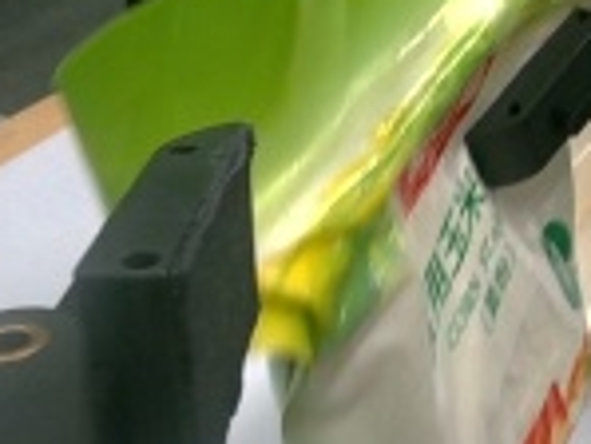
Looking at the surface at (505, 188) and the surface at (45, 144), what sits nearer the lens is the surface at (505, 188).
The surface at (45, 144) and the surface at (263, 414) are 28.2 cm apart.
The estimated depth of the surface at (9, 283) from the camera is 46.5 cm.
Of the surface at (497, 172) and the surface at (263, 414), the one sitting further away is the surface at (263, 414).
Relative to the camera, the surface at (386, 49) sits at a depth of 15.2 cm.
